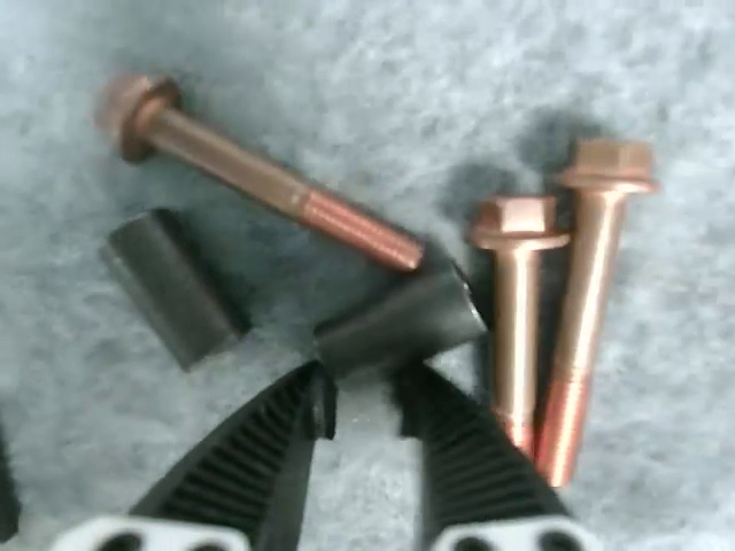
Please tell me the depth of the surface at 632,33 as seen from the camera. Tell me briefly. The surface at 632,33 has a depth from the camera of 103 millimetres.
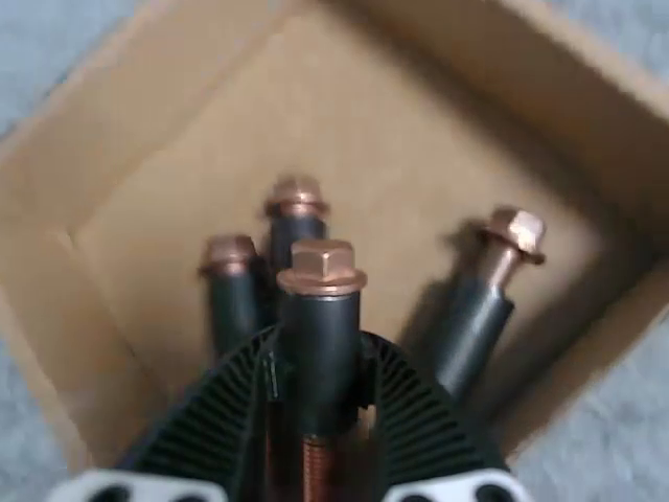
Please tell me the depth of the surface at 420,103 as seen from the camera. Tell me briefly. The surface at 420,103 has a depth from the camera of 162 millimetres.
